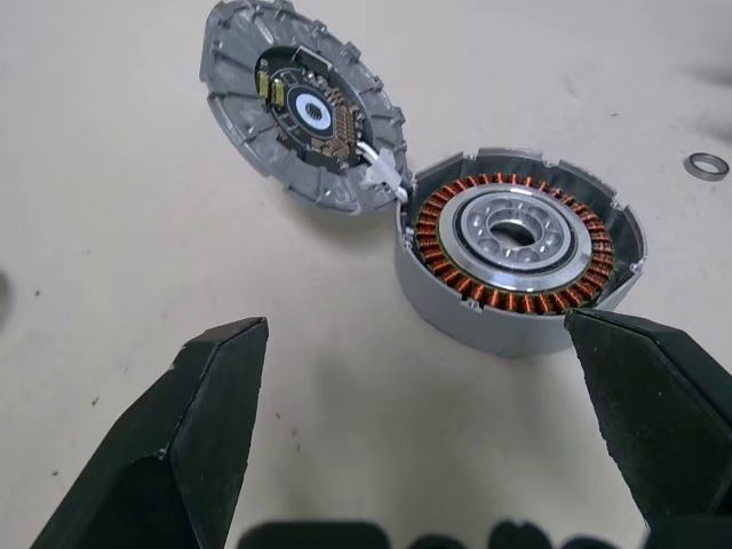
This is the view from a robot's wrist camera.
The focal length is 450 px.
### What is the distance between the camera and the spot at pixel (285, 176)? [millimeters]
Approx. 142 mm

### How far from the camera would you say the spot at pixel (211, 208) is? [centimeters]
Approx. 19.8 cm

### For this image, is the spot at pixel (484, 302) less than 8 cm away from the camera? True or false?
False

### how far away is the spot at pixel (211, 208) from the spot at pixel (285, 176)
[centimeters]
Approx. 7.1 cm

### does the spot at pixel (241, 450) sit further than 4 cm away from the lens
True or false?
True

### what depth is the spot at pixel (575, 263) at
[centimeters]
Approx. 16.1 cm

